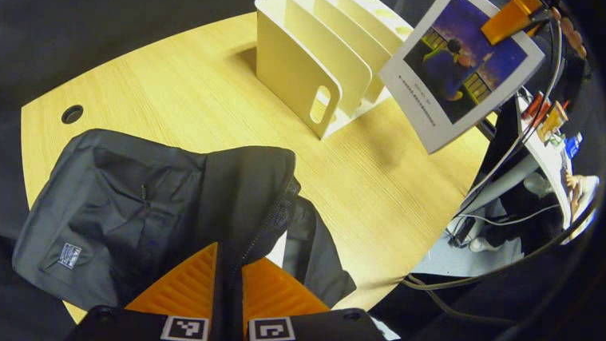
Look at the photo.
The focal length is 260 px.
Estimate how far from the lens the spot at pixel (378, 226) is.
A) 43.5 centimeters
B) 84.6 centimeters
A)
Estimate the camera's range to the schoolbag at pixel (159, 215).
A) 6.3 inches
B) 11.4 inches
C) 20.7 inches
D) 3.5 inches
B)
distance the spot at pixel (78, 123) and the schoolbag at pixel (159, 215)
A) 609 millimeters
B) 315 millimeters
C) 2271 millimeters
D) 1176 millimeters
B)
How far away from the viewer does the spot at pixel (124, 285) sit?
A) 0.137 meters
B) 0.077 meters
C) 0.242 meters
C)
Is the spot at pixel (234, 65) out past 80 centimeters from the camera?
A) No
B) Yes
A)
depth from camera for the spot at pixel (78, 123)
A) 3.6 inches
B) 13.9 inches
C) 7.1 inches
B)
